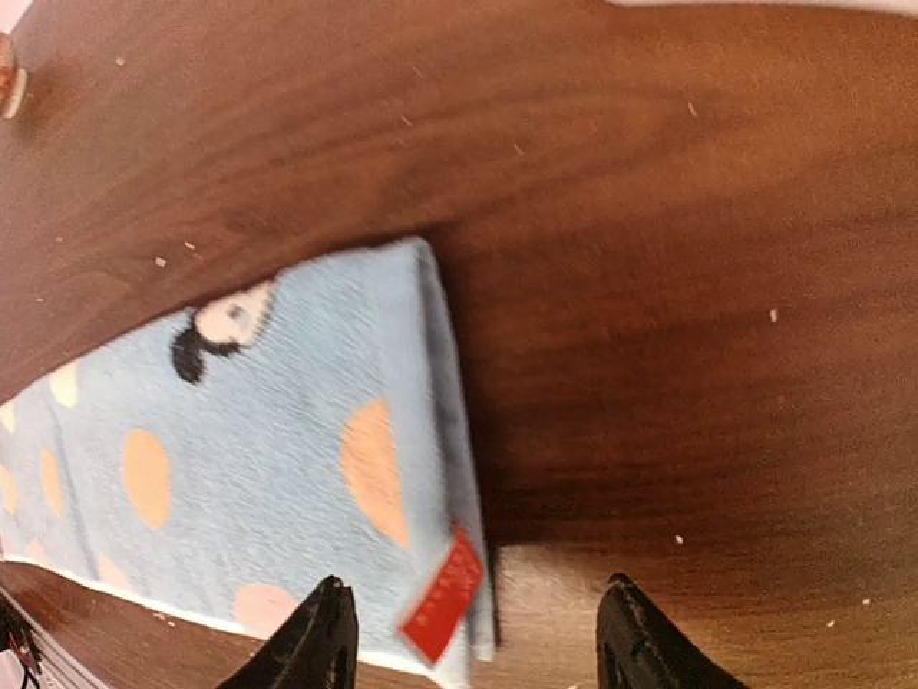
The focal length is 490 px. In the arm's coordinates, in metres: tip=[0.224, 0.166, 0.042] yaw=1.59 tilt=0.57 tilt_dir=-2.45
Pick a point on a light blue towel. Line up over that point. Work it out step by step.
Light blue towel: pixel (266, 441)
Spot straight below the gripper: (520, 544)
Gap right in the picture ≈ -0.080 m
Gap up in the picture ≈ 0.025 m
Picture right, in the arm's axes = (cos(yaw), sin(yaw)) = (cos(1.59), sin(1.59)) = (-0.019, 1.000)
Picture up, in the arm's axes = (-sin(yaw), cos(yaw)) = (-1.000, -0.019)
Move = gap right × picture right + gap up × picture up = -0.080 × (-0.019, 1.000) + 0.025 × (-1.000, -0.019) = (-0.023, -0.080) m
Goal = tip + move = (0.224, 0.166) + (-0.023, -0.080) = (0.201, 0.086) m
Distance to move = √((-0.023)² + (-0.080)²) = 0.083 m
Lined up already (within 0.02 m)? 0.083 ≥ 0.02, so no
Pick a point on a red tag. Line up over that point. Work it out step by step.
Red tag: pixel (428, 627)
Spot straight below the gripper: (520, 544)
Gap right in the picture ≈ -0.011 m
Gap up in the picture ≈ -0.010 m
Picture right, in the arm's axes = (cos(yaw), sin(yaw)) = (cos(1.59), sin(1.59)) = (-0.019, 1.000)
Picture up, in the arm's axes = (-sin(yaw), cos(yaw)) = (-1.000, -0.019)
Move = gap right × picture right + gap up × picture up = -0.011 × (-0.019, 1.000) + (-0.010) × (-1.000, -0.019) = (0.010, -0.011) m
Goal = tip + move = (0.224, 0.166) + (0.010, -0.011) = (0.234, 0.155) m
Distance to move = √(0.010² + (-0.011)²) = 0.015 m
Lined up already (within 0.02 m)? 0.015 < 0.02, so yes
